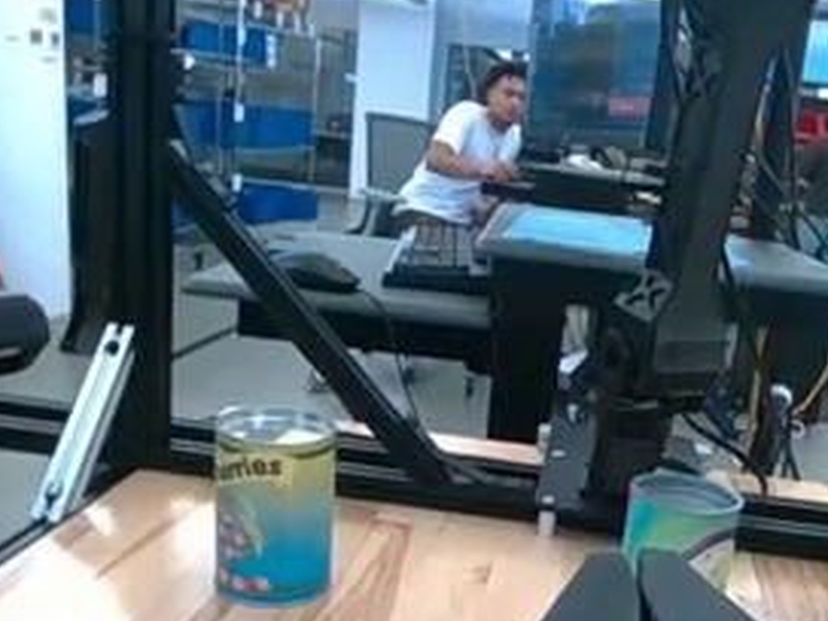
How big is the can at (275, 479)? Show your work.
Physical span ≈ 11.3 cm
Endpoints: (275, 409), (275, 604)
Span in pixels = 604 - 409 = 195 px
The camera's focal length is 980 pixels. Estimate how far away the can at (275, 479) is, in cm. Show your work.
Distance from the camera = focal length * physical span / span in pixels = 980 * 11.3 / 195 = 56.8 cm
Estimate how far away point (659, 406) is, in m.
0.692
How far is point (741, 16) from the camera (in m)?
0.586
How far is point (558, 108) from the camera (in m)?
1.892
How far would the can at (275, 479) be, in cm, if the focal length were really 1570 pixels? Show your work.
Distance from the camera = focal length * physical span / span in pixels = 1570 * 11.3 / 195 = 91.0 cm
